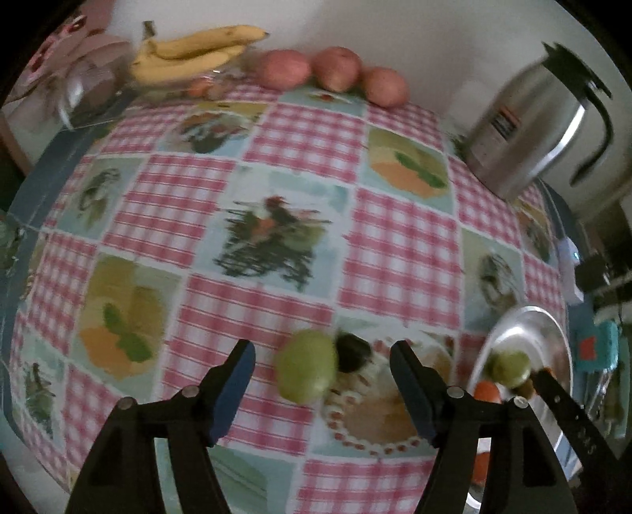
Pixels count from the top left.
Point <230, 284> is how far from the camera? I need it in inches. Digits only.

7.3

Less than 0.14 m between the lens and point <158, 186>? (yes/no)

no

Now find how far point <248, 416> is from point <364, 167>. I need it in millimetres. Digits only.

262

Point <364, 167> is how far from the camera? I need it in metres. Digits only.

0.243

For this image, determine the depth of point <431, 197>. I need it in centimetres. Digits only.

24.6

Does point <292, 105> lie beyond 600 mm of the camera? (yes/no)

no

